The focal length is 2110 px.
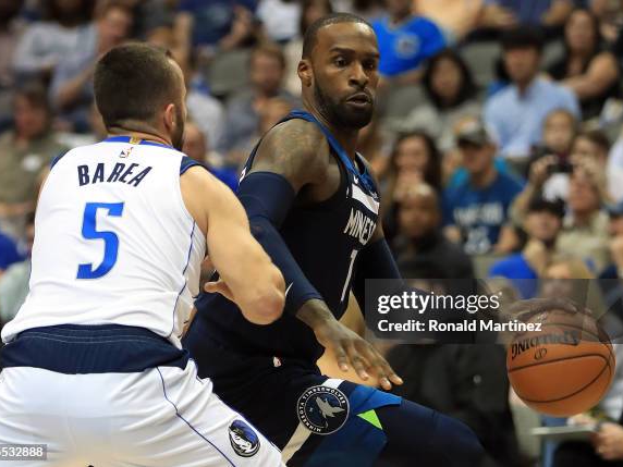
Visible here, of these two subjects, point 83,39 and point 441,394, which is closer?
point 441,394

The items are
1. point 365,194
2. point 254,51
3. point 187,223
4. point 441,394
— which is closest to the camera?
point 187,223

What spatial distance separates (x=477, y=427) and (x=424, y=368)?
0.54 meters

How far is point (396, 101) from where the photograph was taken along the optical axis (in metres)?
19.8

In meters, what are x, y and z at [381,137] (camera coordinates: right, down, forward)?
(0.59, -0.80, 17.67)

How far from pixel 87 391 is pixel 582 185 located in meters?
9.72

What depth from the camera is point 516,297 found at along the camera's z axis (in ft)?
28.8

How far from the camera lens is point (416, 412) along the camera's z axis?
770cm

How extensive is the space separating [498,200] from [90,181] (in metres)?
10.0

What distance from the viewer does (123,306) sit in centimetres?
639

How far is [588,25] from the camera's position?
61.5 feet

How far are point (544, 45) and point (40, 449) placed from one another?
14.1 metres

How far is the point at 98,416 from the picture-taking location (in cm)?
618

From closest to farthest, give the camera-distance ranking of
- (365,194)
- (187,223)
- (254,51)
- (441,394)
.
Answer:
(187,223) → (365,194) → (441,394) → (254,51)

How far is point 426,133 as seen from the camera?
16.3 metres

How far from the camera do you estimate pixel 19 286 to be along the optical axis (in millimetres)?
14912

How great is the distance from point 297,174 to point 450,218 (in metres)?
9.15

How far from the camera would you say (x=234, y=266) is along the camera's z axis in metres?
6.39

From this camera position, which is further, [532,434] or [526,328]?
[532,434]

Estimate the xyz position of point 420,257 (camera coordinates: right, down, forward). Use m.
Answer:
(0.70, 0.15, 13.41)

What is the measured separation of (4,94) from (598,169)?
7732mm

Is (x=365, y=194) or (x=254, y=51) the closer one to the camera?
(x=365, y=194)

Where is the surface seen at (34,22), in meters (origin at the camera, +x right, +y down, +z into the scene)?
(-3.12, -2.38, 23.71)
